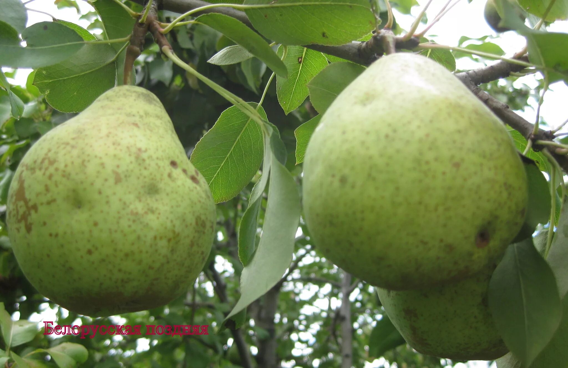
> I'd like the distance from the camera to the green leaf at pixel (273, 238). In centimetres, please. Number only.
29.5
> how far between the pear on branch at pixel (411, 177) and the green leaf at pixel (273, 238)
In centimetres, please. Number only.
6.8
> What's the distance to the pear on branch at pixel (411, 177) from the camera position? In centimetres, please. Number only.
25.1
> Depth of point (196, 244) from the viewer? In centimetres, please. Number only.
29.8
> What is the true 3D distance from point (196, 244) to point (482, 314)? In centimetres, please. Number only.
12.4
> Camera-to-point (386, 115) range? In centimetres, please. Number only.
26.0
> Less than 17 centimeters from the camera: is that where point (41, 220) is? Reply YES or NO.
NO.
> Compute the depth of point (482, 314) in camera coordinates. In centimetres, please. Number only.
32.3
